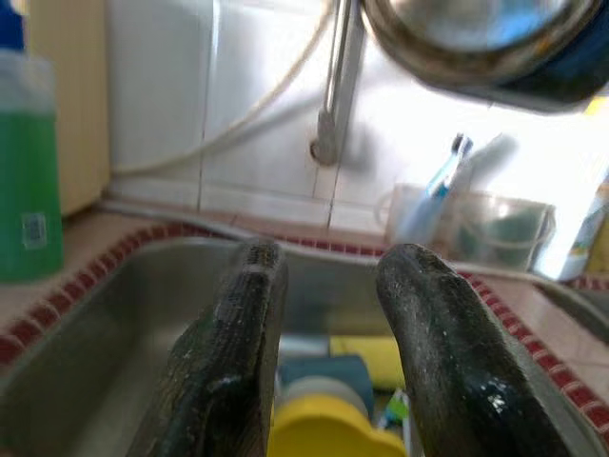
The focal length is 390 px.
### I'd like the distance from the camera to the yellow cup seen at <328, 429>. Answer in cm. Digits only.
30.5

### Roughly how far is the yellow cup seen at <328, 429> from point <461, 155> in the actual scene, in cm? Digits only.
32.6

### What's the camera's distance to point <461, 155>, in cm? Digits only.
44.7

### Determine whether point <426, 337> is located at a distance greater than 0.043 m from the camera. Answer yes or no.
yes

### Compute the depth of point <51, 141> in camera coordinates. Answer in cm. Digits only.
29.5

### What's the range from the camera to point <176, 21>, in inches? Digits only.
18.6

